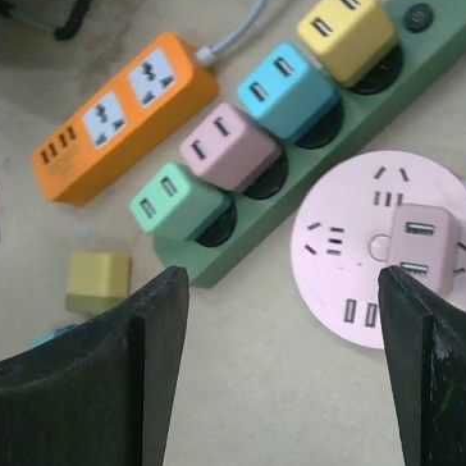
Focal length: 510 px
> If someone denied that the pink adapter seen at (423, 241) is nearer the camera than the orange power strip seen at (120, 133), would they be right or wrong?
wrong
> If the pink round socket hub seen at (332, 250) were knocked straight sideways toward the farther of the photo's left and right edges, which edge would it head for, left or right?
left
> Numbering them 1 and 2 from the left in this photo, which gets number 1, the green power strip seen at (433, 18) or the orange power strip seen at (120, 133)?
the orange power strip
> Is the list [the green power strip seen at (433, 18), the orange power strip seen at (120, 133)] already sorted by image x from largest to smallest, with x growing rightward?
yes
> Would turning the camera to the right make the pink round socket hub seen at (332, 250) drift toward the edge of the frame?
no
